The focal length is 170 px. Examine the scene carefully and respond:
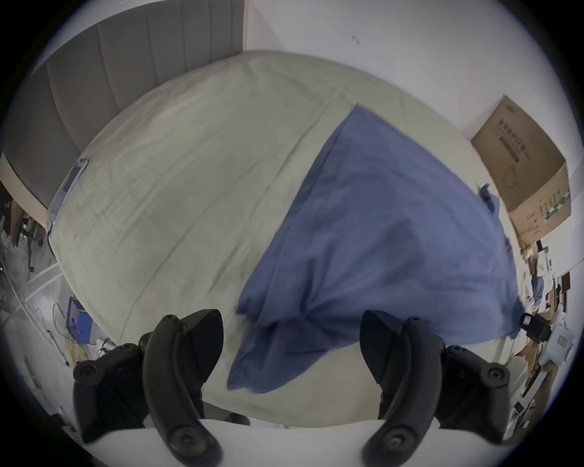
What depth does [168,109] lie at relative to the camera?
22.5 cm

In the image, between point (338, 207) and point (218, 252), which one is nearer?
point (218, 252)

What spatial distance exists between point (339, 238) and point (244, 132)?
18.7cm

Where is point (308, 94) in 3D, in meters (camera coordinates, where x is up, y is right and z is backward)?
(0.294, 0.034, -0.284)

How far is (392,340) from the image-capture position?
0.063m

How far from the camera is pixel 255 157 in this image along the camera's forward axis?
18.7 cm

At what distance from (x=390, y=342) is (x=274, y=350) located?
3.61 inches

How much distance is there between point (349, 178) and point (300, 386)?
224 millimetres

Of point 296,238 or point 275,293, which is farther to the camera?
point 296,238

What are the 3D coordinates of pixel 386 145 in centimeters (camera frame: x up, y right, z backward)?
(15.1, 16.0, -24.3)

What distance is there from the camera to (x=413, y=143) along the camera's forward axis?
0.273 m

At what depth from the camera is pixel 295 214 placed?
0.164m

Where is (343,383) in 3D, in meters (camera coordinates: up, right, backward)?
(-0.140, 0.048, -0.118)

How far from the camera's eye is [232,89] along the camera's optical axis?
10.46 inches

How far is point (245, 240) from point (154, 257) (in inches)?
3.60

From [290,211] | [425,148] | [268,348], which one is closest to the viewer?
[268,348]

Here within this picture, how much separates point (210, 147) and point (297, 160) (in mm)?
113

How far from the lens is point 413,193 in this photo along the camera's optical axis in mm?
209

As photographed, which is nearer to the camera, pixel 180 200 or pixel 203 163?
pixel 180 200

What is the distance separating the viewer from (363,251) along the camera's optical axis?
15.9 cm

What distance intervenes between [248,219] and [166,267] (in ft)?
0.292

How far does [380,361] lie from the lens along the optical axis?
6.7 centimetres

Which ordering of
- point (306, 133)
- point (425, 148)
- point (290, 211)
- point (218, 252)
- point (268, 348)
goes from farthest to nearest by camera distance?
point (425, 148) > point (306, 133) > point (290, 211) > point (218, 252) > point (268, 348)
